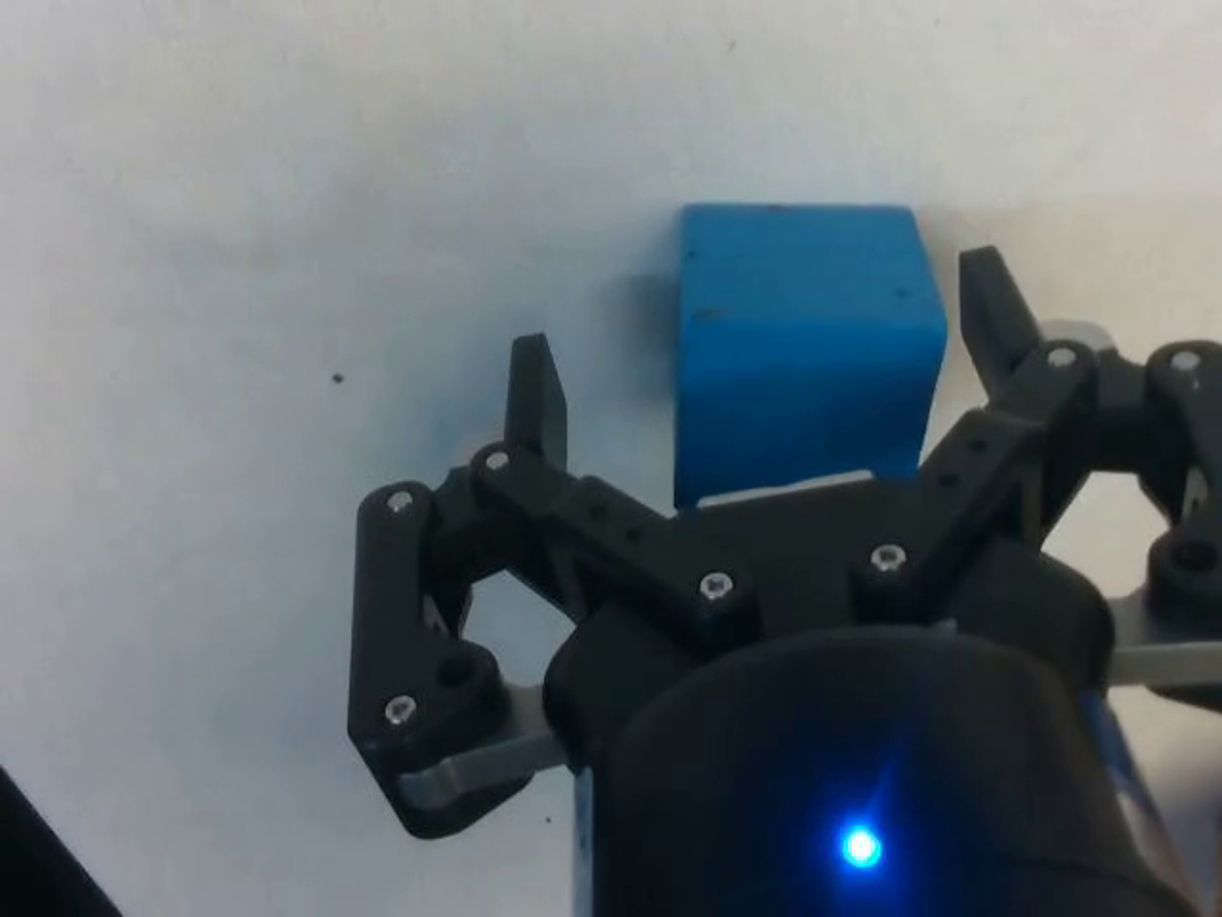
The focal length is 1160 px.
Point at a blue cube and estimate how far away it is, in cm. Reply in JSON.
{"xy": [806, 339], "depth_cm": 21.3}
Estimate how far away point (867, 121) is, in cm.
24.2
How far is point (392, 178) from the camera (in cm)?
25.5
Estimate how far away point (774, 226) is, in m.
0.244
